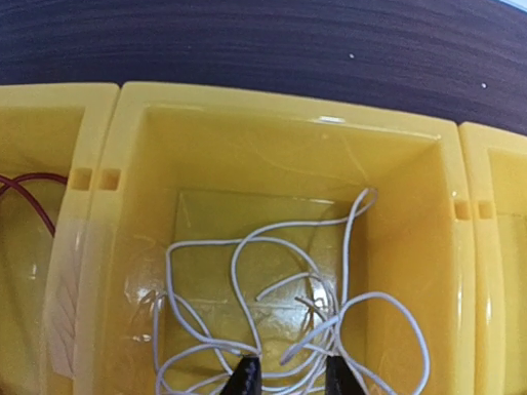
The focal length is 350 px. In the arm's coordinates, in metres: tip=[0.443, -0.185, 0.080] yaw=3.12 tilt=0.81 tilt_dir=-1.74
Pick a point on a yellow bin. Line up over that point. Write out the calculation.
Yellow bin: at (202, 161)
Spot straight below the gripper: (273, 352)
Offset right in the image ≈ -0.035 m
Offset up in the image ≈ 0.076 m
Image right, in the arm's axes = (cos(yaw), sin(yaw)) = (cos(3.12), sin(3.12)) = (-1.000, 0.022)
Image up, in the arm's axes = (-sin(yaw), cos(yaw)) = (-0.022, -1.000)
Move = offset right × image right + offset up × image up = -0.035 × (-1.000, 0.022) + 0.076 × (-0.022, -1.000) = (0.033, -0.077) m
Goal = tip + move = (0.443, -0.185) + (0.033, -0.077) = (0.476, -0.262) m
Distance to move = √(0.033² + (-0.077)²) = 0.084 m
Lined up before the move (within 0.02 m)? 0.084 ≥ 0.02, so no
